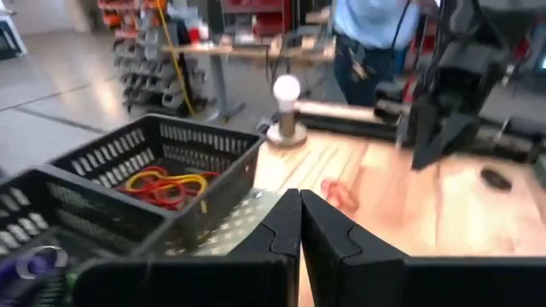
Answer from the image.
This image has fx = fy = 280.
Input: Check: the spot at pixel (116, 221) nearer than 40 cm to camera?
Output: yes
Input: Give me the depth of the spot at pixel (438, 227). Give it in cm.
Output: About 40.8 cm.
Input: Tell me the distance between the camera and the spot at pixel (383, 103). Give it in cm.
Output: I'd estimate 37.5 cm.
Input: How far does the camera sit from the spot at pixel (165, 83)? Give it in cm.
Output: Maybe 275.6 cm.
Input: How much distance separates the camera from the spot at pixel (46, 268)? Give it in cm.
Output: 19.3 cm or so.
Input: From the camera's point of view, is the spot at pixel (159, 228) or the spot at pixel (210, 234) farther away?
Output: The spot at pixel (210, 234) is the more distant one.
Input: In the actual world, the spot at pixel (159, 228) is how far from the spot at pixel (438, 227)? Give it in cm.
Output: 40.5 cm or so.
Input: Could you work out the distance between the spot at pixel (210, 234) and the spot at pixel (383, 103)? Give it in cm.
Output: approx 28.6 cm
